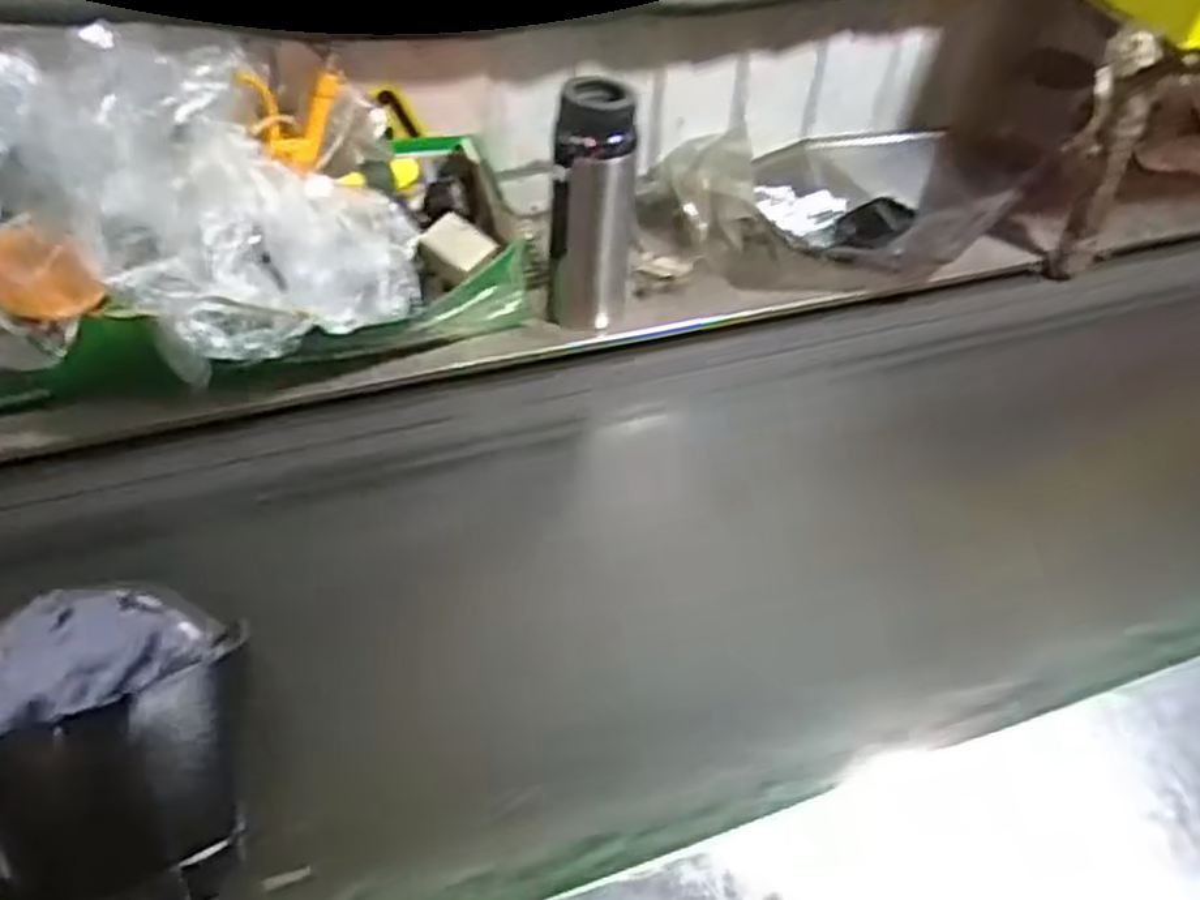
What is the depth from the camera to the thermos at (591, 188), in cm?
88.3
